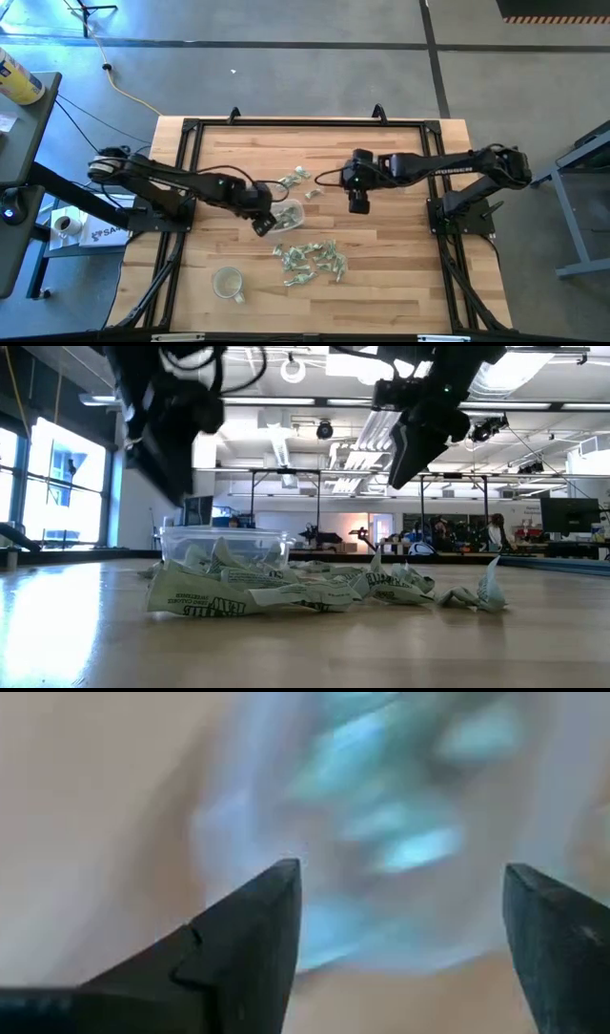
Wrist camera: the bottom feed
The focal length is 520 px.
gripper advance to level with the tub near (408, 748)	0.092 m
